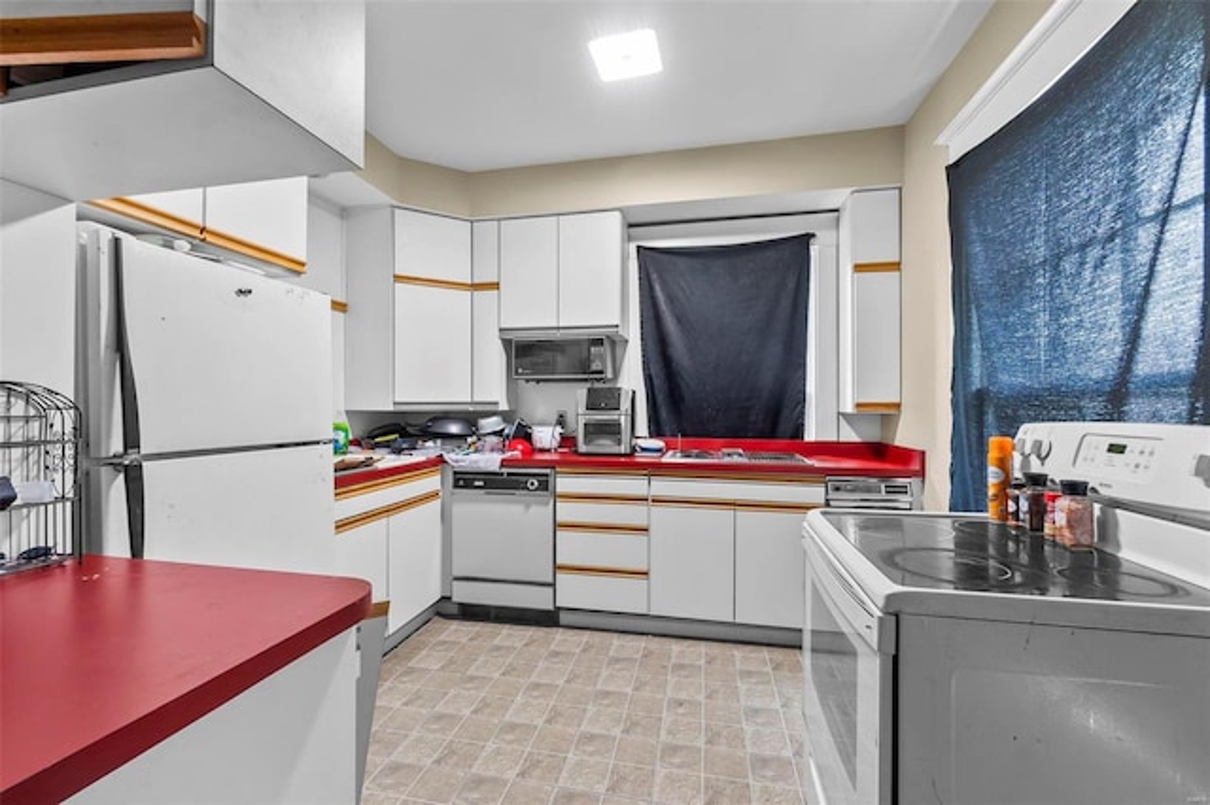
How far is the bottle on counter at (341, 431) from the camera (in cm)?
266.8
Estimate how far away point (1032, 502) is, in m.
1.29
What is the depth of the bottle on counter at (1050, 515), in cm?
123.5
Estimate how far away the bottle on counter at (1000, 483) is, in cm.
141.2
